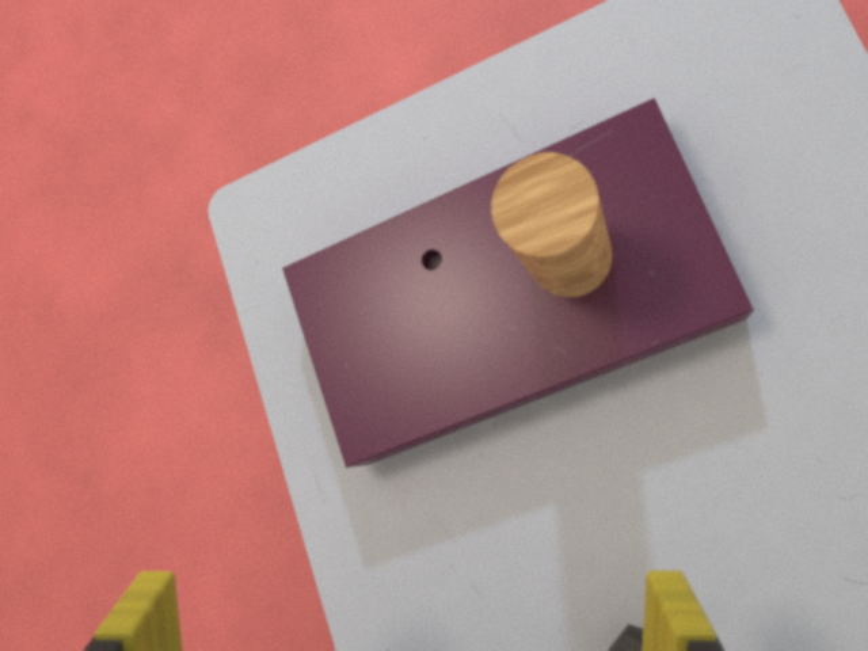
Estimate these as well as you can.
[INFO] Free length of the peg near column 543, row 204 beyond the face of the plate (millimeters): 52
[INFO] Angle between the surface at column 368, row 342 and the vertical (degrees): 90
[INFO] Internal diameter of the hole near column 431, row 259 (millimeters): 7
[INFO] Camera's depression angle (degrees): 72
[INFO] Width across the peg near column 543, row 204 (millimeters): 23
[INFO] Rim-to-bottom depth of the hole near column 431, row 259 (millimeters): 8
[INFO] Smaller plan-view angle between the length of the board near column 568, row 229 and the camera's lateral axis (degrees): 20
